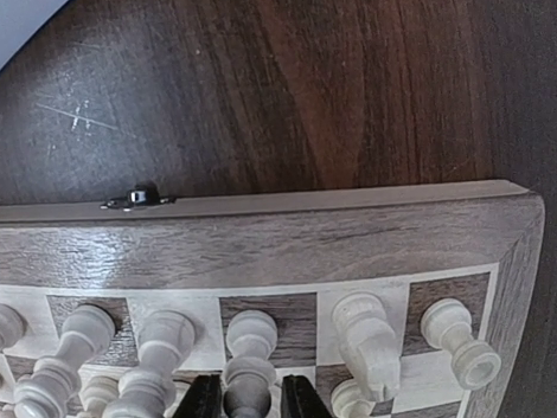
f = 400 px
Left/right offset of the dark square near (292, 310) with respect to the end effector?
Answer: 1.3 cm right
how far forward along the approach axis is the dark square near (292, 310) relative to the finger tips
Answer: 3.3 cm
